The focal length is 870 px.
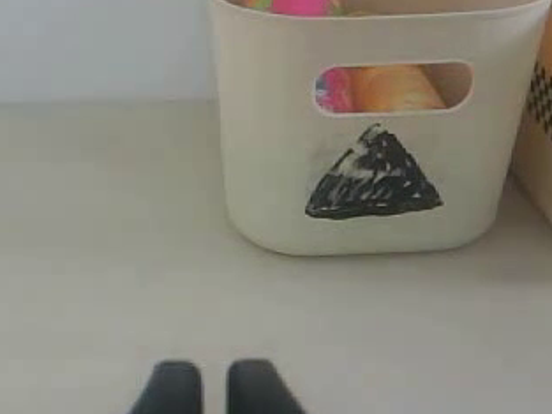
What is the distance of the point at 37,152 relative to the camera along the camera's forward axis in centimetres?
60.1

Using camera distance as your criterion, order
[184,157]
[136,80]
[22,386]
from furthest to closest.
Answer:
[136,80] > [184,157] > [22,386]

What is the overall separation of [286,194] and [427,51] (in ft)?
0.341

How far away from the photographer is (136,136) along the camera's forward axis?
2.063 feet

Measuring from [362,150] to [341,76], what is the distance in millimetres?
80

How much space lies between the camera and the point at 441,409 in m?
0.388

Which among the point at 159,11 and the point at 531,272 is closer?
the point at 531,272

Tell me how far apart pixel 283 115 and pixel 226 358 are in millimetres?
123

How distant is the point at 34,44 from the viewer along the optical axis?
2.136ft

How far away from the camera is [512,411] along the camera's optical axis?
1.275 ft

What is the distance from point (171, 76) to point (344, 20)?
298 millimetres

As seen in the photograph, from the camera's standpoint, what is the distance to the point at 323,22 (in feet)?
1.321

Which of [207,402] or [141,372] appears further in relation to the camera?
[141,372]

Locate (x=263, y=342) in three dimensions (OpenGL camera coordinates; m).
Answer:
(-0.006, -0.067, -0.425)

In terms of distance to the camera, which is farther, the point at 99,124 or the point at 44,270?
the point at 99,124

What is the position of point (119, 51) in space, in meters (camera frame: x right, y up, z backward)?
(-0.121, 0.119, -0.662)

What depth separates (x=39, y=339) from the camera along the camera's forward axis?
42.1 centimetres

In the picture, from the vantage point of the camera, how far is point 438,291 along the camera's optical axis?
0.466m

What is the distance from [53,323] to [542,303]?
250mm

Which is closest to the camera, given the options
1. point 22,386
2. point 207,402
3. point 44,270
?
point 207,402

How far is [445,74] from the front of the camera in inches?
19.44

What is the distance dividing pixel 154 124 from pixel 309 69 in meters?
0.254

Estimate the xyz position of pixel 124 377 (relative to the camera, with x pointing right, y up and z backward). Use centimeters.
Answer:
(-7.0, -7.9, -39.8)
